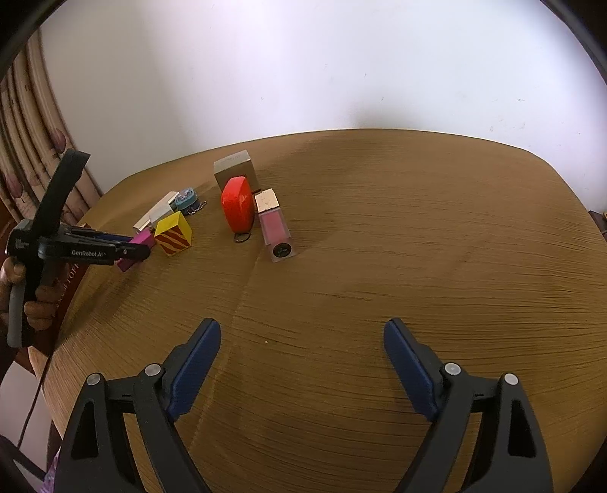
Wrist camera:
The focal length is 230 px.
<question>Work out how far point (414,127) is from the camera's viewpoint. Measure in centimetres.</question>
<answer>35.4 cm</answer>
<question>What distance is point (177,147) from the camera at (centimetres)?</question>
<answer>50.0 cm</answer>
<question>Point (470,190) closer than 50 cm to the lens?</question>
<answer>yes</answer>
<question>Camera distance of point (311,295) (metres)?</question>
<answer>0.167 m</answer>
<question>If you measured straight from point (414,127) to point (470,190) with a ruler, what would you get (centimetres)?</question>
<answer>20.9 cm</answer>
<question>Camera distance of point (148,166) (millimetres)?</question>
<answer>560 mm</answer>
